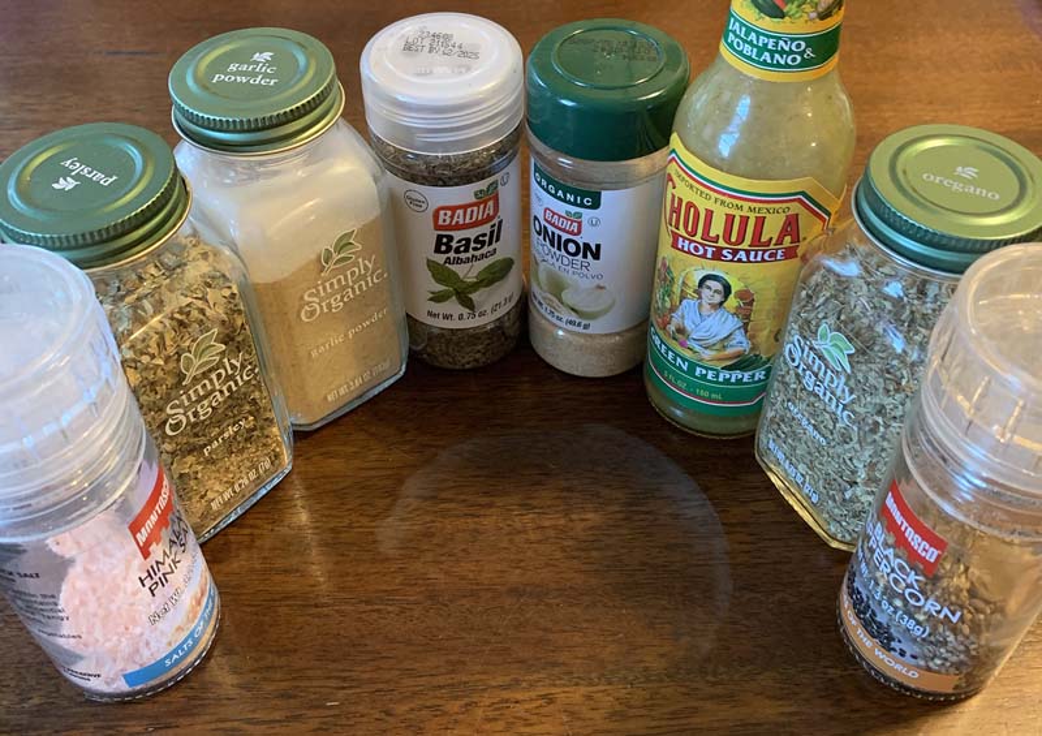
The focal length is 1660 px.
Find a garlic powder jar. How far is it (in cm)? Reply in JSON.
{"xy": [295, 212], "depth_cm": 44.7}
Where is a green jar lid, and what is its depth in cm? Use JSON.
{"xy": [254, 90], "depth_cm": 43.9}
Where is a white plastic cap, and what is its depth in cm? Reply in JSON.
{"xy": [443, 84], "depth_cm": 45.4}
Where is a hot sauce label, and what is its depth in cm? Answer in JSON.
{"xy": [727, 280], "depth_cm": 45.4}
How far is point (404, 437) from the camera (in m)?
0.494
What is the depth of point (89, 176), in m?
0.415
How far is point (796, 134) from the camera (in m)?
0.425
